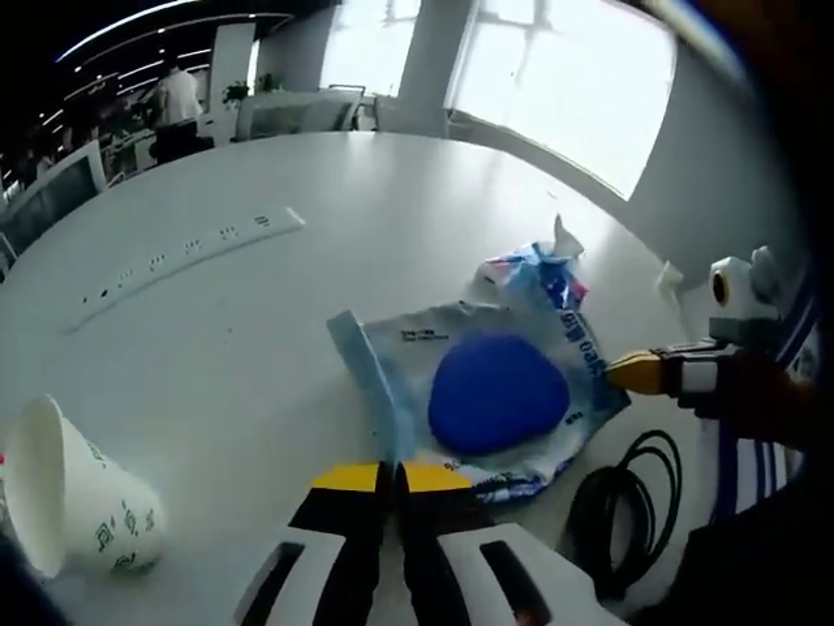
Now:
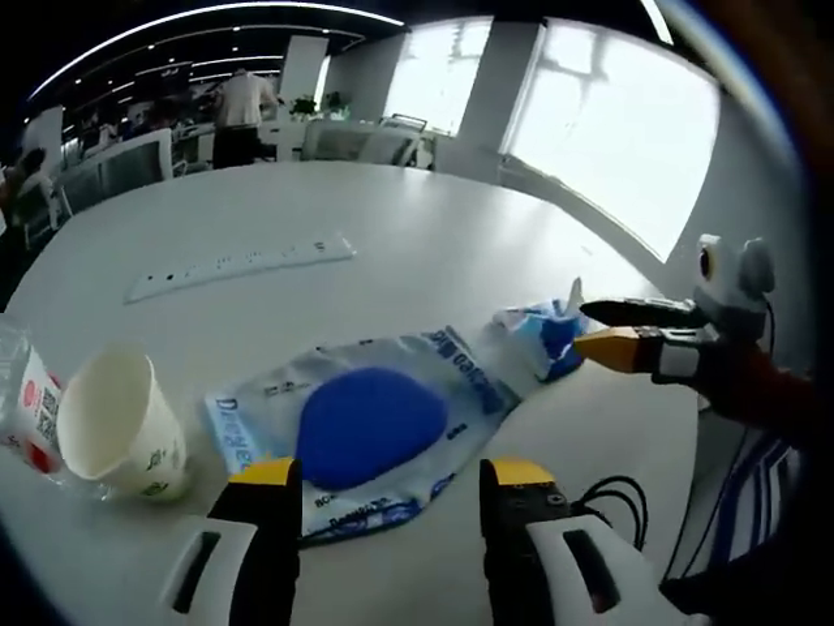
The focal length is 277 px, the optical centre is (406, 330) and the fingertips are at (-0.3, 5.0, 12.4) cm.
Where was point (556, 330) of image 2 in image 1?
[551, 274]
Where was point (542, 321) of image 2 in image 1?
[536, 268]
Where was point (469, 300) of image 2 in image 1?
[436, 257]
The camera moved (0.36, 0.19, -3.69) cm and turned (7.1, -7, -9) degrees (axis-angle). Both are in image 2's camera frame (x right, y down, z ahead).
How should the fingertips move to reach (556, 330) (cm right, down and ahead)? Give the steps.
Match in image 1: (551, 274)
Lens distortion: too large to triangulate
Depth ≈ 27.5 cm
Right of the camera ≈ 16.6 cm
Down from the camera ≈ 0.0 cm
From the fingertips = (right, down, depth) - fingertips = (16.6, 0.0, 27.5) - (-0.3, 5.0, 12.4) = (16.9, -5.0, 15.1) cm
Between the fingers? no
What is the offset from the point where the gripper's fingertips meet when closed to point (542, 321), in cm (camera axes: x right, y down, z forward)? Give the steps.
Match in image 1: (536, 268)
Lens distortion: too large to triangulate
Depth ≈ 28.4 cm
Right of the camera ≈ 15.3 cm
Down from the camera ≈ -1.0 cm
From the fingertips = (right, down, depth) - fingertips = (15.3, -1.0, 28.4) - (-0.3, 5.0, 12.4) = (15.6, -6.0, 16.0) cm
Between the fingers? no
